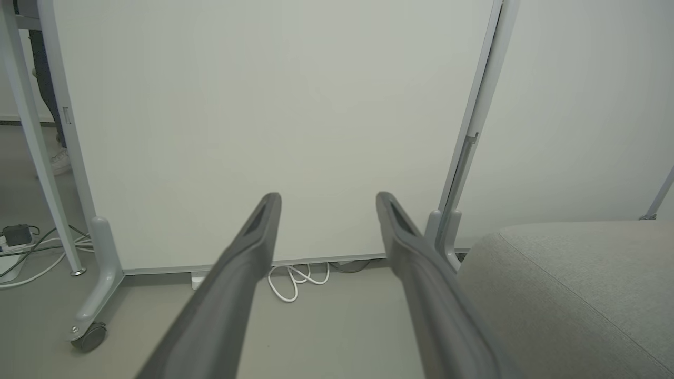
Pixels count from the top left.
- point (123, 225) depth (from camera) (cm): 65.4
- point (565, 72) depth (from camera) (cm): 74.8
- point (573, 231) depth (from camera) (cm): 55.2
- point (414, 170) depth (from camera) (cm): 77.7
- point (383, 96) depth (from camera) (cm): 66.8
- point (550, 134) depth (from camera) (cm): 82.8
